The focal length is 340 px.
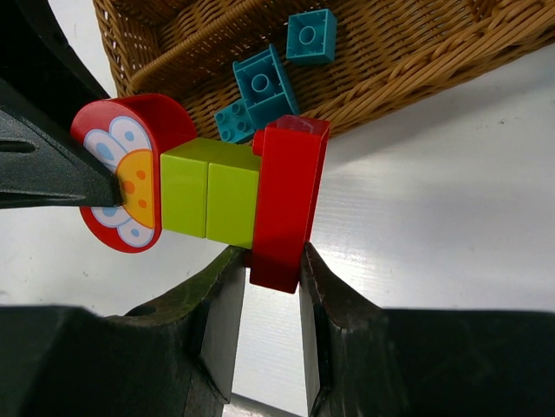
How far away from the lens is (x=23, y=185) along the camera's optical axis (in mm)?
138

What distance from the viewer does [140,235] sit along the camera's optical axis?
14.0 cm

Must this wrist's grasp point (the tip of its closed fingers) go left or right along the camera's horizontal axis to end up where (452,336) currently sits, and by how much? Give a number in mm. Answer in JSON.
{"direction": "right", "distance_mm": 21}

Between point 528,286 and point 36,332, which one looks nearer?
point 36,332

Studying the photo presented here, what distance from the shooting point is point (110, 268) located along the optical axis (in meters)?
0.397

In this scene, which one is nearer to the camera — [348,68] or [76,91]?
[76,91]

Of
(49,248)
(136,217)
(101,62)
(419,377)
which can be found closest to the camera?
(419,377)

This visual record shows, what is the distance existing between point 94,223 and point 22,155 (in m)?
0.037

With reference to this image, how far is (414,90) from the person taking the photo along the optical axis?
22.4cm

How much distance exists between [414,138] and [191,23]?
23.2 centimetres

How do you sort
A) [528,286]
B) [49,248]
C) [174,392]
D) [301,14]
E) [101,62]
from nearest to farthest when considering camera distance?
[174,392] < [528,286] < [301,14] < [101,62] < [49,248]

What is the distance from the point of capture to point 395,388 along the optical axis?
2.9 centimetres

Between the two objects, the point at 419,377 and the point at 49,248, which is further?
the point at 49,248

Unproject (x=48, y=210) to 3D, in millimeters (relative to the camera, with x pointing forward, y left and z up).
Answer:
(446, 312, -5)

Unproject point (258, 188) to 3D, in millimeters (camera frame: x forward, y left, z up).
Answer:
(121, 9, 6)

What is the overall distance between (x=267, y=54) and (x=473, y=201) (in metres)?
0.182

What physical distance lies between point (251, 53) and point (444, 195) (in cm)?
19.1

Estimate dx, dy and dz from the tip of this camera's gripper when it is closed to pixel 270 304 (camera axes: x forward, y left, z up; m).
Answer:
(0.157, 0.007, -0.069)

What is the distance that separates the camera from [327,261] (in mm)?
281

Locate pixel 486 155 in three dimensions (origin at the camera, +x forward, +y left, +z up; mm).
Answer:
(229, -137, 35)

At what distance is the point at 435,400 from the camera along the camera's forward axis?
0.029 meters

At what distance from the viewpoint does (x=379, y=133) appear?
0.259 meters

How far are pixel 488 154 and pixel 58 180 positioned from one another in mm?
248

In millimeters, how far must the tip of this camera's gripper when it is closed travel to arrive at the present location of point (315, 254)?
30

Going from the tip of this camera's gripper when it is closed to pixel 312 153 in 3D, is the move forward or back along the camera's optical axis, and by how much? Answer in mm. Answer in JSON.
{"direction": "back", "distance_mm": 37}

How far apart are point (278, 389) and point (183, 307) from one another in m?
0.270

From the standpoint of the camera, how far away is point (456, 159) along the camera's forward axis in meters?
0.237
